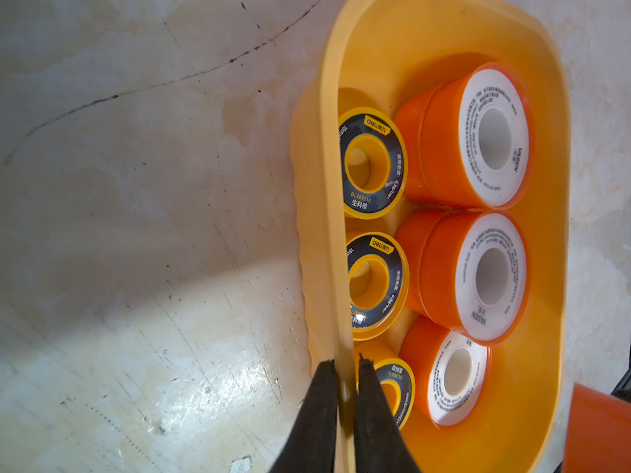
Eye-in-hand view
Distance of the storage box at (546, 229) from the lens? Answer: approx. 15.5 cm
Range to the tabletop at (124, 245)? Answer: approx. 11.3 cm
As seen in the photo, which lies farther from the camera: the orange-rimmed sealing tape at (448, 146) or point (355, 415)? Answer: the orange-rimmed sealing tape at (448, 146)
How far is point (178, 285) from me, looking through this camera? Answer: approx. 12.2 cm
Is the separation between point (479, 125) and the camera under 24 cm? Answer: yes
